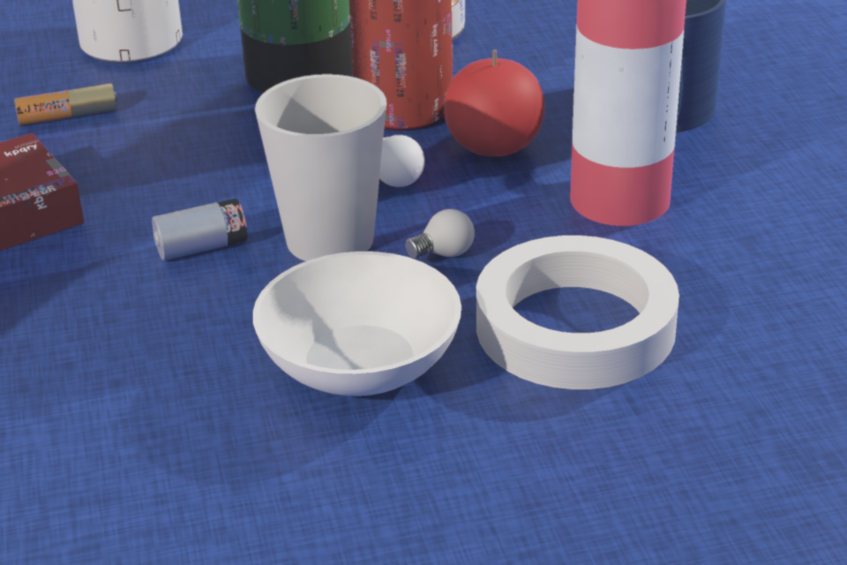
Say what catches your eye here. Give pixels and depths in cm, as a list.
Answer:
- battery [199, 229]: 87.9 cm

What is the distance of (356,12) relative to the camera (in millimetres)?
972

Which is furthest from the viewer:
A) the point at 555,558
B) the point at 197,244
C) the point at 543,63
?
the point at 543,63

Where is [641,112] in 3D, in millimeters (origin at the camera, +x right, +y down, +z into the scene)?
(123, -96, 866)

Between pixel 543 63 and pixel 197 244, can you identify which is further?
pixel 543 63

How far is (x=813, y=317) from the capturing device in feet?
2.723

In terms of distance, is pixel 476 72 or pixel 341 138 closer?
pixel 341 138

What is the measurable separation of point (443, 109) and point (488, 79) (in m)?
0.072

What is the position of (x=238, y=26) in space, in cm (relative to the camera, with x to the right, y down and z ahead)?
(-13.8, -19.1, 114.6)

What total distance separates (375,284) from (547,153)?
0.202 metres

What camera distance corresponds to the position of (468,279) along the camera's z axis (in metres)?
0.867

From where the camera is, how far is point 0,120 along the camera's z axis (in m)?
1.034

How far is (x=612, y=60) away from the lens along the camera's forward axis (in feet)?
2.789

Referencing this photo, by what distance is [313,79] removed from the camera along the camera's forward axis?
88.0 cm

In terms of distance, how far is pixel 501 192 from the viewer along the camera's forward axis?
3.093ft

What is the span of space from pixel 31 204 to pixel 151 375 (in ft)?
0.527

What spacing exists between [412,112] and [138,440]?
33.1 centimetres

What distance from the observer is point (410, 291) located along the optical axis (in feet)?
2.702
